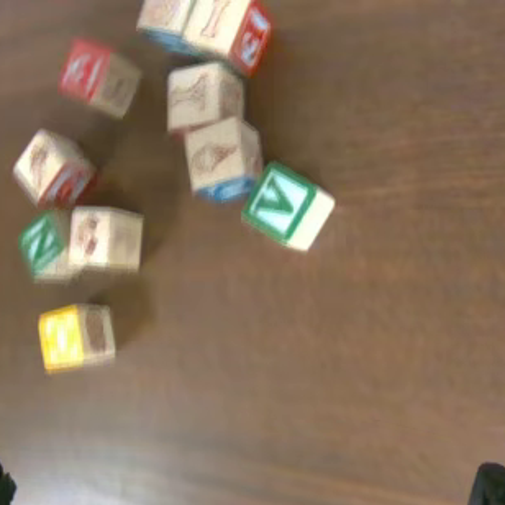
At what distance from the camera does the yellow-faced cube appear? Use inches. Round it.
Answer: 12 inches.
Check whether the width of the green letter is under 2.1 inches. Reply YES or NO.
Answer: YES.
